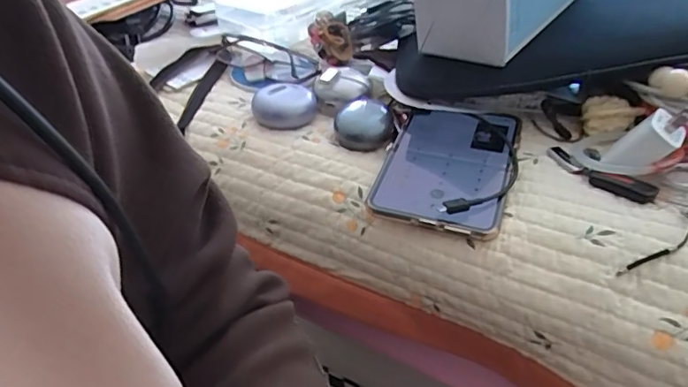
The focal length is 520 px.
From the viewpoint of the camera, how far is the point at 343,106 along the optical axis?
50.4 centimetres

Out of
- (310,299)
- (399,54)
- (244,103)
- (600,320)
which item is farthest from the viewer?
(399,54)

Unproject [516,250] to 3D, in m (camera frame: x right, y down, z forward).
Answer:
(0.117, 0.039, 0.356)

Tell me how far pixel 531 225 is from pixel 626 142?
10.2 centimetres

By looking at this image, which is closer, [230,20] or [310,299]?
[310,299]

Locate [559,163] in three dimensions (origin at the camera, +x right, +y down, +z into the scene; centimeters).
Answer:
(17.0, -2.4, 41.2)

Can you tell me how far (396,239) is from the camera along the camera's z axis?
391 millimetres

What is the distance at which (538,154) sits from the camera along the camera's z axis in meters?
0.426

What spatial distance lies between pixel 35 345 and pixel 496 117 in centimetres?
38.5

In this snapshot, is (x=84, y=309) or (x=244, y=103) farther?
(x=244, y=103)

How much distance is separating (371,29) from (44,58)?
43.6 cm

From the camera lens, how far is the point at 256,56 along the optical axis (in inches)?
22.53

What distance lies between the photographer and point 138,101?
24.5 centimetres

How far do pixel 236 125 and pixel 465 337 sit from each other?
279 millimetres

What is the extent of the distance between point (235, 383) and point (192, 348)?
29 millimetres

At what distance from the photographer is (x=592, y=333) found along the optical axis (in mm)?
323

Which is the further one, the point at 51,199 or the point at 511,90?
the point at 511,90

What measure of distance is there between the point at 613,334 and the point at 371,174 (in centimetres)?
20.5

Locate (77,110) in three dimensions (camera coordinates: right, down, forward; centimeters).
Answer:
(-9.8, -3.1, 19.2)

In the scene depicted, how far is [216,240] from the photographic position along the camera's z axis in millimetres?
284

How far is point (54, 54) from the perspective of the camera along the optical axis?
0.605 ft

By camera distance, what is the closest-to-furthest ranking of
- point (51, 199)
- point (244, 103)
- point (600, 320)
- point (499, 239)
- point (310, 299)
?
point (51, 199)
point (600, 320)
point (499, 239)
point (310, 299)
point (244, 103)

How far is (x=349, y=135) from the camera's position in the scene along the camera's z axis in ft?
1.491
